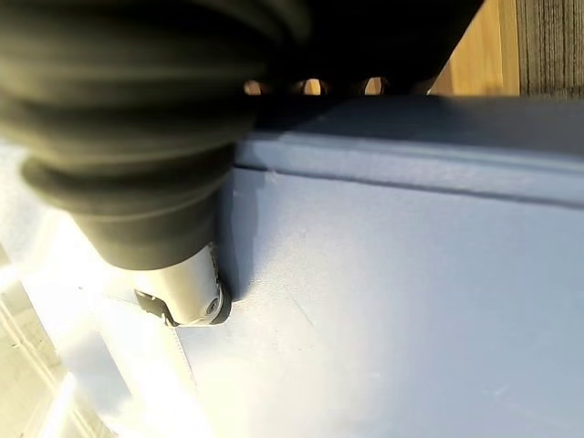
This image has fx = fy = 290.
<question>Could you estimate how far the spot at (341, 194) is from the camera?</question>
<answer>Approximately 2.8 inches</answer>
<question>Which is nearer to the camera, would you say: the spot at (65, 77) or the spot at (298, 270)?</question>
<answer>The spot at (65, 77)</answer>
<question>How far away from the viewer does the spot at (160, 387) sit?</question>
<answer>Approximately 5.7 inches</answer>
